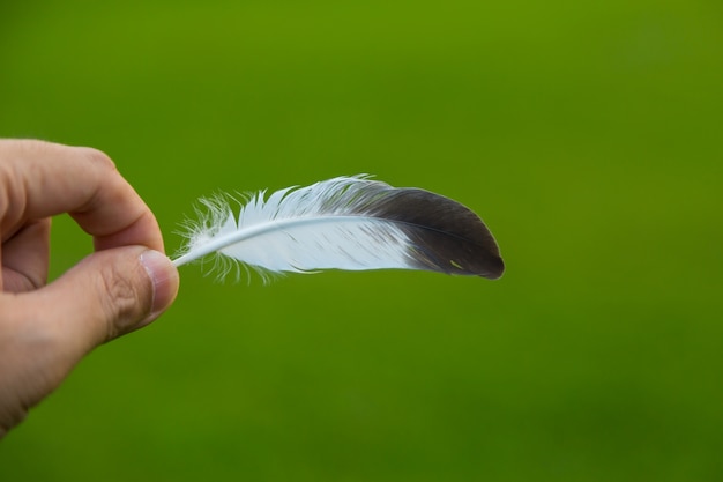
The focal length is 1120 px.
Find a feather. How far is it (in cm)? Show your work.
Pixel: (344, 231)
Endpoints: (185, 227), (492, 236)
Apparent size = √((492 − 185)² + (236 − 227)²) = 307 px
Physical size ≈ 9.3 cm
Distance = focal length × physical size / apparent size = 1120 × 9.3 / 307 = 33.9 cm
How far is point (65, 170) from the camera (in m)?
0.281
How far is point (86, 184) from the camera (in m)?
0.285
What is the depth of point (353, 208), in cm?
34.3
